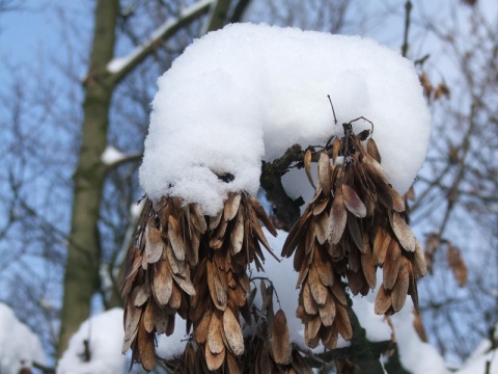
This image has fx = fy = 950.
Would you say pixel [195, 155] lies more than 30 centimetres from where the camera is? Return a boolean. True
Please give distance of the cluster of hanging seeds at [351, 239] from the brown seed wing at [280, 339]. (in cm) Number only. 8.9
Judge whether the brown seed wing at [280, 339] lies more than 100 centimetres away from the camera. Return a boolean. False
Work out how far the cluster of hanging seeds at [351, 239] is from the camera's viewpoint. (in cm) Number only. 58.0
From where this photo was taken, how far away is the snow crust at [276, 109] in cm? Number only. 66.1
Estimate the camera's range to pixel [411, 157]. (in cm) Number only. 64.9
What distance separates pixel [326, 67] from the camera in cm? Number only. 66.5
